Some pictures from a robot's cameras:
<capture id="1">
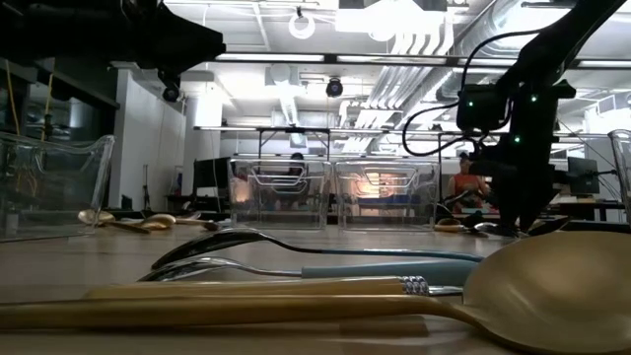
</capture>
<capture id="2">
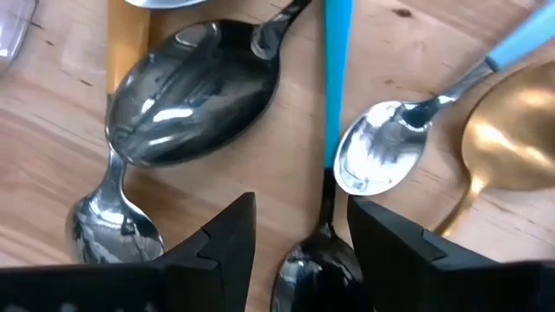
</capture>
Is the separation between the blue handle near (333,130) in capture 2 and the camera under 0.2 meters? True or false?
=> true
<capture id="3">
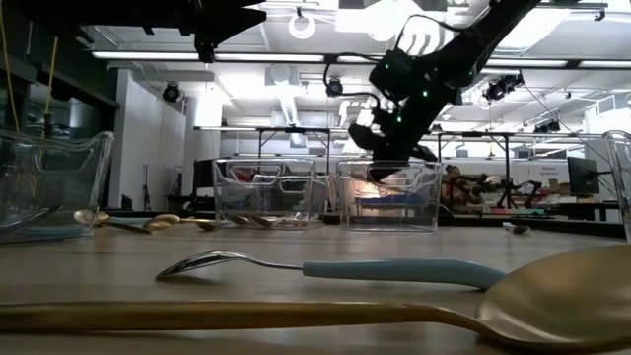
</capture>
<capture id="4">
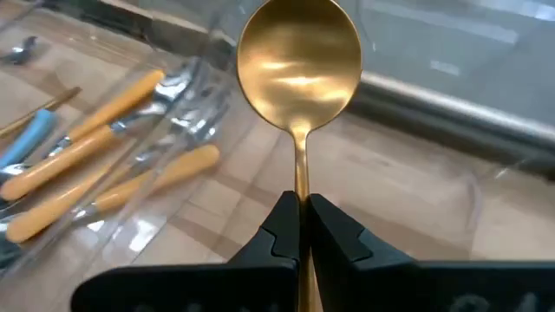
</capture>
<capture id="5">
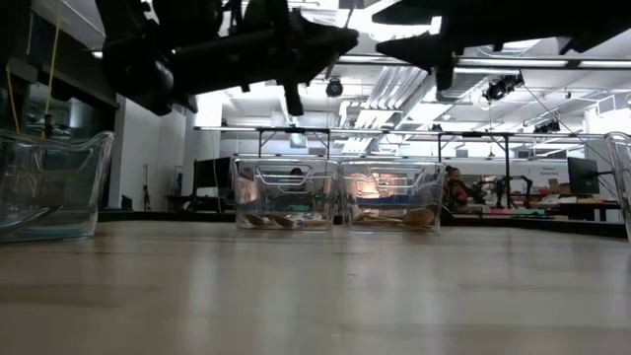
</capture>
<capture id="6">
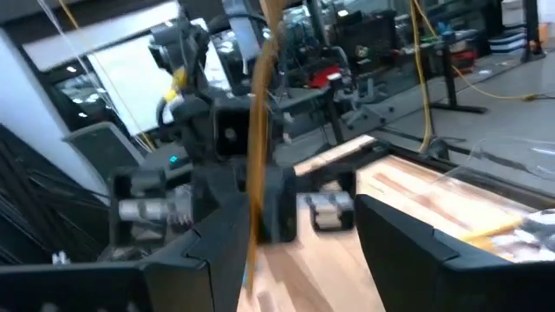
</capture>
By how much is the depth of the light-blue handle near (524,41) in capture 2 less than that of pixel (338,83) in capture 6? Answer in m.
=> 2.204
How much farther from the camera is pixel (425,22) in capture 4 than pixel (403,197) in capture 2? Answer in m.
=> 0.141
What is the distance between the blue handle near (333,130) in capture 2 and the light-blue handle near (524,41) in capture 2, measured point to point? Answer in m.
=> 0.075
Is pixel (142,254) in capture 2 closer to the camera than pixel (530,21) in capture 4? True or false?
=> true
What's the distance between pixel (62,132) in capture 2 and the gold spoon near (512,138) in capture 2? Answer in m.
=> 0.177
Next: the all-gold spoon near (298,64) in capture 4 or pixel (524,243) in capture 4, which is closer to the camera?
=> all-gold spoon near (298,64) in capture 4
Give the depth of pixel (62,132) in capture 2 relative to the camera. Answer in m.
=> 0.114
